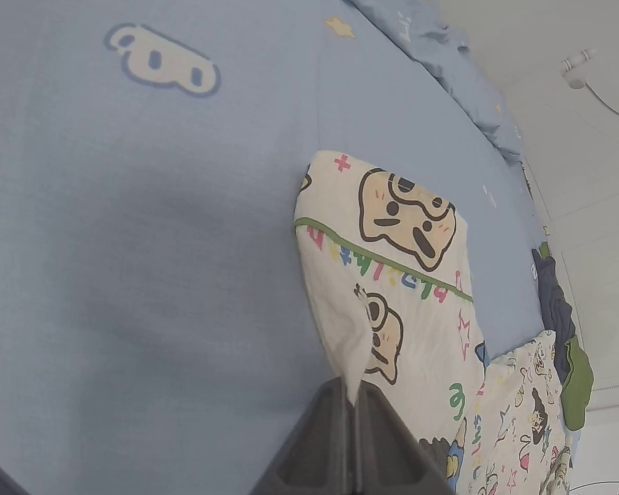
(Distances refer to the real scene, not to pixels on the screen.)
What distance separates pixel (x=313, y=17) from pixel (x=167, y=198)? Answer: about 21.3 centimeters
What's the depth of pixel (x=333, y=190) in this frame? Answer: about 10.9 centimeters
How far from pixel (x=448, y=409) is pixel (x=333, y=190)? Answer: about 12.4 centimeters
Let me know the depth of pixel (x=181, y=193). Answer: about 8.6 centimeters
Measure the straight-line distance from pixel (x=181, y=193) to pixel (x=538, y=461). Answer: about 41.7 centimeters
What's the camera's distance to pixel (x=538, y=461)? Answer: about 19.0 centimeters
